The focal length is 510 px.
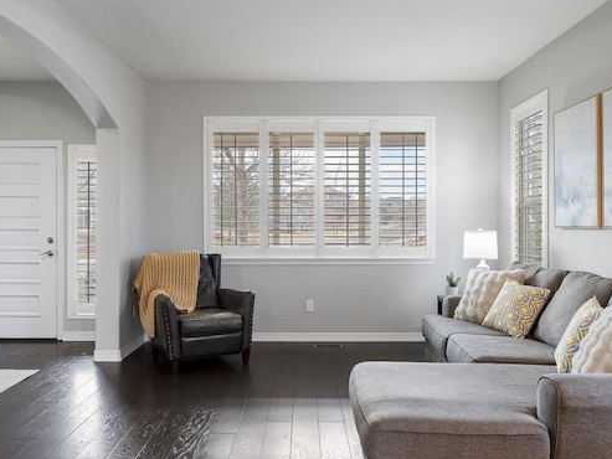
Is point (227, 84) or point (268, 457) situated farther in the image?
point (227, 84)

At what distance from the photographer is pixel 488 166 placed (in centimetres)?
525

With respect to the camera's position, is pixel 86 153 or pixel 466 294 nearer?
pixel 466 294

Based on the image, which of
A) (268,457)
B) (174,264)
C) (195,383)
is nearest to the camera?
(268,457)

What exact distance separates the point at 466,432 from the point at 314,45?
325 cm

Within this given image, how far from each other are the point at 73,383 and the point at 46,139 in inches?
107

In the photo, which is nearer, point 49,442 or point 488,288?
point 49,442

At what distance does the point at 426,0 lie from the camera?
132 inches

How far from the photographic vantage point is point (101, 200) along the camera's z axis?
4.50 metres

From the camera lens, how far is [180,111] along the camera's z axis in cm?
531

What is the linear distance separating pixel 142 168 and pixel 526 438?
14.1ft

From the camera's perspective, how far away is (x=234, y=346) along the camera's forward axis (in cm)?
438

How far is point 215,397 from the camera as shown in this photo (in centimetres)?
354

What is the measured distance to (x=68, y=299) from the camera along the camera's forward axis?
5.32 meters

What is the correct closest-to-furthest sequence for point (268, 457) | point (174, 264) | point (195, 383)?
point (268, 457)
point (195, 383)
point (174, 264)

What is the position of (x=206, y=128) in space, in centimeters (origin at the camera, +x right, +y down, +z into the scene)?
(-103, -105, 530)

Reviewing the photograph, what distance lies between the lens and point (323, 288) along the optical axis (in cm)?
528

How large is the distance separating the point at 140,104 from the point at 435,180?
3.07m

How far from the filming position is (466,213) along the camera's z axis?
5256mm

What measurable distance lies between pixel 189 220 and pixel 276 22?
7.67 ft

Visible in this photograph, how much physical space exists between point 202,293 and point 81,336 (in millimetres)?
1529

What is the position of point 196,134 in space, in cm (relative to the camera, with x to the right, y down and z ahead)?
(-113, -98, 531)

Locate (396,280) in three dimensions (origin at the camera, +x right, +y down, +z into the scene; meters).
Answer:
(0.93, 0.53, 5.26)
